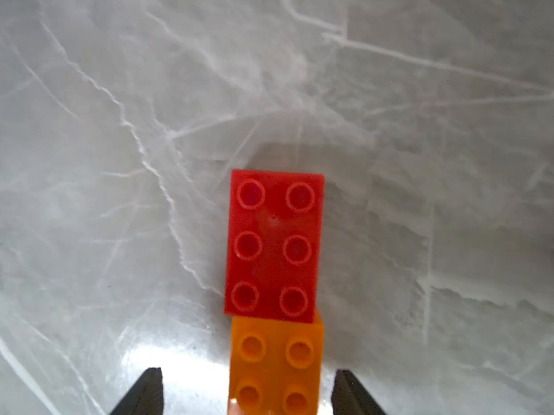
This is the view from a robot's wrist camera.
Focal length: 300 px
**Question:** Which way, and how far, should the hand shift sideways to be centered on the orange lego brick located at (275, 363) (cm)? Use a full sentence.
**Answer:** The lateral shift required before the jaws line up with the orange lego brick located at (275, 363) is 0.9cm to the right.

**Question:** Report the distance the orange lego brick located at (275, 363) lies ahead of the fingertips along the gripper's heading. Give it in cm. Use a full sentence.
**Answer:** To be level with the orange lego brick located at (275, 363), the gripper must still advance 0.9cm.

